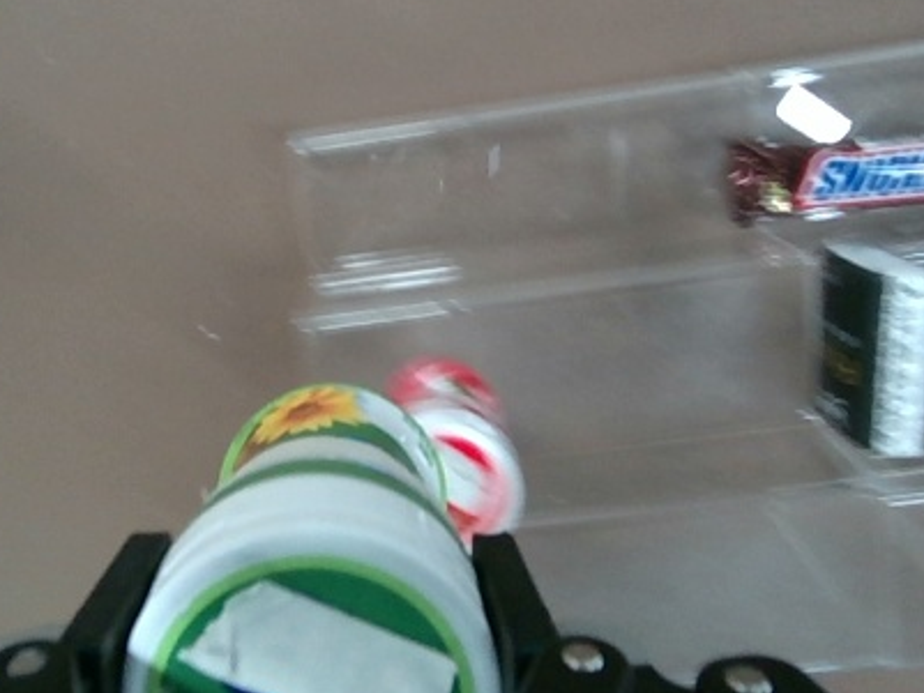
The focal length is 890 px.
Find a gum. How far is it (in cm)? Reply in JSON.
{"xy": [316, 650], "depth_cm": 12.1}
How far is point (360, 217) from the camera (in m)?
0.48
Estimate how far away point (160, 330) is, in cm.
50.4
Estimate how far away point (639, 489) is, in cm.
48.5
